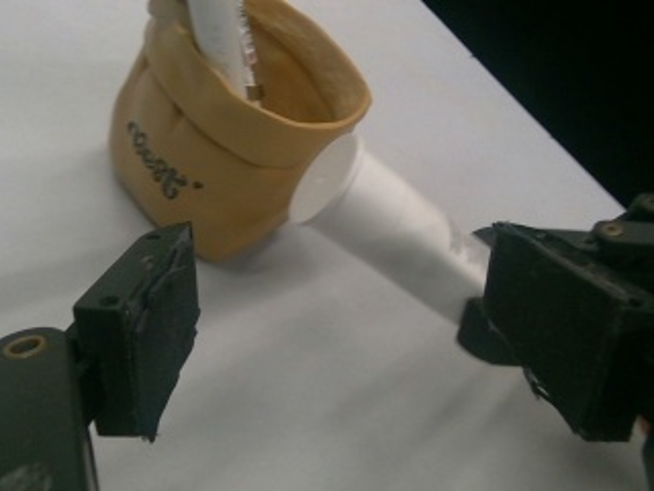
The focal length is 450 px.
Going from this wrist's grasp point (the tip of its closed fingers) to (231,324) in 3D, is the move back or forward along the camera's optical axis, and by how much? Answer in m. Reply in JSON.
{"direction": "forward", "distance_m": 0.057}

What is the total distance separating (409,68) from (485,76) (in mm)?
128

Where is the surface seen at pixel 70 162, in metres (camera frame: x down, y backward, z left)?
(-0.034, -0.174, 0.105)

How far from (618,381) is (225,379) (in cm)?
12.0

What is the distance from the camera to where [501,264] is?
0.09m

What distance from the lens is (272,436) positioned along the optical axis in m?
0.15

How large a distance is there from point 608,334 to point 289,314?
13.1 centimetres

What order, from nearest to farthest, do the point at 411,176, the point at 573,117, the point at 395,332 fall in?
1. the point at 395,332
2. the point at 411,176
3. the point at 573,117

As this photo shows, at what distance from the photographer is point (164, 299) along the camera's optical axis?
76 millimetres

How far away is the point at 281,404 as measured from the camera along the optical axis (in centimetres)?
16.1

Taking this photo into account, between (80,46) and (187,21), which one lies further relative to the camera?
(80,46)

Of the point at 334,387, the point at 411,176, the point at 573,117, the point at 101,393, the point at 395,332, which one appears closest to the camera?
the point at 101,393

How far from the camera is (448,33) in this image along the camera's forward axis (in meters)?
0.51

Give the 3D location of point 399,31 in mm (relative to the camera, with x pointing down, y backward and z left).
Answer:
(-209, -438, -70)

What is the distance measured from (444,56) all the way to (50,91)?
380 mm

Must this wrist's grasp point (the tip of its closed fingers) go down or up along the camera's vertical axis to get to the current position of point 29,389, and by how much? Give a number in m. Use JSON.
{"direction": "down", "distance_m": 0.016}

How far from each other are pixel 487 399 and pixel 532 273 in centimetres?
14.8

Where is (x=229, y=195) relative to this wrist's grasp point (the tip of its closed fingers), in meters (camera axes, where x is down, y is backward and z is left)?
(-0.019, -0.036, 0.035)

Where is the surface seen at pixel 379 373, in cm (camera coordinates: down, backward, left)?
(5.4, -19.0, -2.2)

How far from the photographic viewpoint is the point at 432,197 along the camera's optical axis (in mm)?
291

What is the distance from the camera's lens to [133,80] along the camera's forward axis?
14.9 centimetres

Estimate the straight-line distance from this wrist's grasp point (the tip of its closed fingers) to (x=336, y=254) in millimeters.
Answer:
107

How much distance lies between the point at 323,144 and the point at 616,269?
9.9 centimetres

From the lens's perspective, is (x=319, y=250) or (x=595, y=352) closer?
(x=595, y=352)

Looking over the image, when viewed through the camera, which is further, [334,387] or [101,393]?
[334,387]

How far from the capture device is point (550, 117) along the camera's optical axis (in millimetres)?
828

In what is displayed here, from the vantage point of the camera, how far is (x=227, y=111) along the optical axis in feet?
0.42
